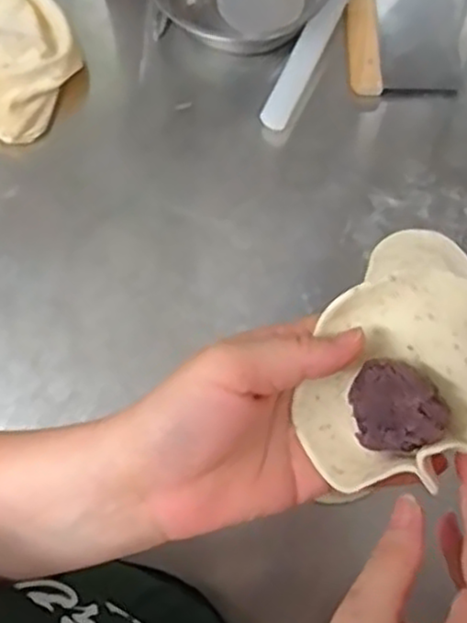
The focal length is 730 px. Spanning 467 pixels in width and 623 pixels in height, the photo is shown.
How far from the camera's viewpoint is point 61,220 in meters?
0.719

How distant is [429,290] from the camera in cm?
29.7

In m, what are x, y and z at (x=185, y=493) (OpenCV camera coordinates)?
(-0.019, 0.073, 0.292)

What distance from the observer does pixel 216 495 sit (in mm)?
295

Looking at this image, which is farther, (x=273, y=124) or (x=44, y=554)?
(x=273, y=124)

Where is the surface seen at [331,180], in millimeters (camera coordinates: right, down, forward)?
(95, -124, 702)

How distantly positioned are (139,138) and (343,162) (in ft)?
0.670

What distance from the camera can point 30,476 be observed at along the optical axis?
1.027 ft

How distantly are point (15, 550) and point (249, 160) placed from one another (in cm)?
49.9

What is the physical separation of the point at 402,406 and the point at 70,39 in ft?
1.973

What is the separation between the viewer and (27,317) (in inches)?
27.22

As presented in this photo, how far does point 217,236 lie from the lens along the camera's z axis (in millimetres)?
702

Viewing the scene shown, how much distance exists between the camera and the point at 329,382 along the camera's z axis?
12.21 inches

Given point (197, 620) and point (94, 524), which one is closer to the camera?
point (94, 524)

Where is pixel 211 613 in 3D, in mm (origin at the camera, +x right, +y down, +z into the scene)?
(-16, 219, 516)

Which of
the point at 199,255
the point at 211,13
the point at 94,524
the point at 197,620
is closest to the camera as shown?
the point at 94,524

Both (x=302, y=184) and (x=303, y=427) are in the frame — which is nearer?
(x=303, y=427)

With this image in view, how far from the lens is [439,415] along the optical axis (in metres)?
0.276

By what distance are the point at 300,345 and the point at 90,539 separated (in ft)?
0.399

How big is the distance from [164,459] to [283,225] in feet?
1.457

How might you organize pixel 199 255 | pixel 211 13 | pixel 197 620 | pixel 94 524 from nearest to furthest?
pixel 94 524, pixel 197 620, pixel 199 255, pixel 211 13

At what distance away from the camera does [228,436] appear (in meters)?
0.282

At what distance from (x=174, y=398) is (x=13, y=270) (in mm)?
466
